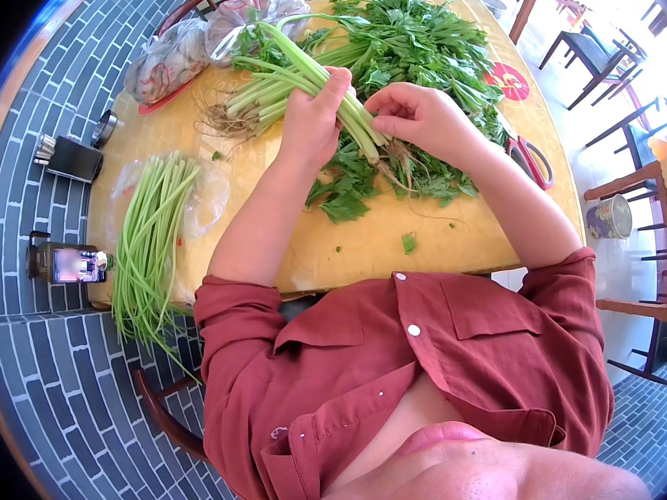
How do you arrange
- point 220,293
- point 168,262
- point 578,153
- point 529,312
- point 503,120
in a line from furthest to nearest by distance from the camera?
point 578,153
point 168,262
point 503,120
point 220,293
point 529,312

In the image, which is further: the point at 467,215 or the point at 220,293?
the point at 467,215

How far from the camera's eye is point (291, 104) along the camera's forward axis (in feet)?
0.79

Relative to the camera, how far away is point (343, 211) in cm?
34.4

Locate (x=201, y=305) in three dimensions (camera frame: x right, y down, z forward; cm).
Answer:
(-16.2, 6.7, 28.1)

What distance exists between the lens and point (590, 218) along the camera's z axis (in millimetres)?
794

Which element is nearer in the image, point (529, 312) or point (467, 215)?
point (529, 312)

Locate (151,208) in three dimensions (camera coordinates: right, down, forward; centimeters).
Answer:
(-33.4, -7.7, 38.3)

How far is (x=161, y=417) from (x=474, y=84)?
97.7 cm

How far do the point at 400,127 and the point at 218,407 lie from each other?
1.003ft

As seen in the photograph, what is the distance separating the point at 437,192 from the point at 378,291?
0.16 m

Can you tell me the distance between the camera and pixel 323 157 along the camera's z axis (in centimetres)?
27.4

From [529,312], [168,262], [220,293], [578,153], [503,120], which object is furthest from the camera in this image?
[578,153]

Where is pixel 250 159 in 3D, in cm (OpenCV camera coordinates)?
(-14.0, -15.1, 39.7)

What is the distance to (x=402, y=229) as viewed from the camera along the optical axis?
1.132 feet

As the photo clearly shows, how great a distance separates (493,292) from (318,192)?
0.26 metres

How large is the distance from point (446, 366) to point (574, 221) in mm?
356

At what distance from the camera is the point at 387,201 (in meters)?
0.35

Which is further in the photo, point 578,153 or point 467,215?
point 578,153

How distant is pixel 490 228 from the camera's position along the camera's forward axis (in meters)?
0.32

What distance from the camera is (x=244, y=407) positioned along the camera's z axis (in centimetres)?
17.6

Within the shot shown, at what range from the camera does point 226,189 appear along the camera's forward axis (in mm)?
386

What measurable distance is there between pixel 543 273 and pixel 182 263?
0.55 metres
